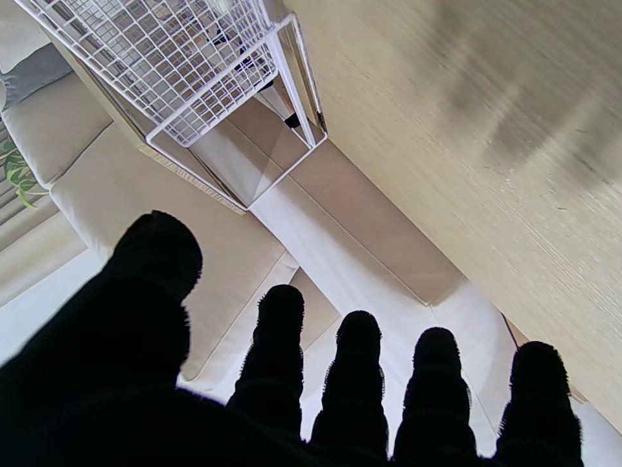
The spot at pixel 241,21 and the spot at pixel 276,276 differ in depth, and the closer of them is the spot at pixel 241,21.
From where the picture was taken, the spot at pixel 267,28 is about 33 centimeters away.
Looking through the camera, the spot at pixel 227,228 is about 55 centimeters away.
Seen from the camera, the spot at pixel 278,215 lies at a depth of 53 centimeters.
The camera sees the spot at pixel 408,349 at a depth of 48 centimeters.
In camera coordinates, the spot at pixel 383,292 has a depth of 50 centimeters.
